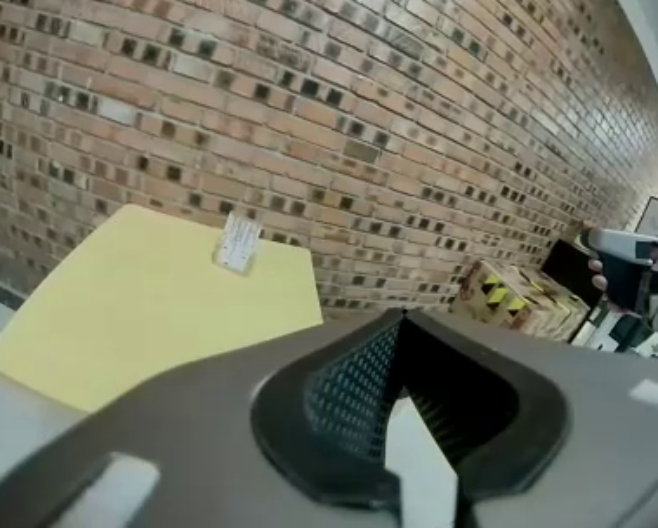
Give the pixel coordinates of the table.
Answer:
(136,315)

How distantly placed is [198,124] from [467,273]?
4.080 feet

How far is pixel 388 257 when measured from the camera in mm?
1020

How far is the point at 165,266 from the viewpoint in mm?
631

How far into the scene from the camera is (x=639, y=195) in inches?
48.05

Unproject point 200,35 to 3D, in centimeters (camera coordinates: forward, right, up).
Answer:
(51.0, -38.0, 55.3)

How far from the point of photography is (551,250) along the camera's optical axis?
124.8 centimetres

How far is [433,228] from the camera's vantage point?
38.42 inches

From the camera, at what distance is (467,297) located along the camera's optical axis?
116.1cm

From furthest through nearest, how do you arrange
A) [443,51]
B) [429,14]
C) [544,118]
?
[544,118] → [443,51] → [429,14]

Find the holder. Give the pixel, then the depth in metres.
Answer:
(240, 242), 0.681 metres

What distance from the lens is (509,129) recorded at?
2.488 ft

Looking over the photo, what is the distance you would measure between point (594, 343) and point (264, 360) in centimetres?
230.1

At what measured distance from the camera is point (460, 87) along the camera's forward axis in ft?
2.137

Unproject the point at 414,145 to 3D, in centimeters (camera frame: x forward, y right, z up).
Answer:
(76.1, 27.1, 38.6)

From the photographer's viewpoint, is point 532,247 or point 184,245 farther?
point 532,247

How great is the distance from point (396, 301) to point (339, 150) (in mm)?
723

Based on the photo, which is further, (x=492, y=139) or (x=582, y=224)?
(x=582, y=224)

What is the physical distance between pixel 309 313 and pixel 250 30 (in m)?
0.748
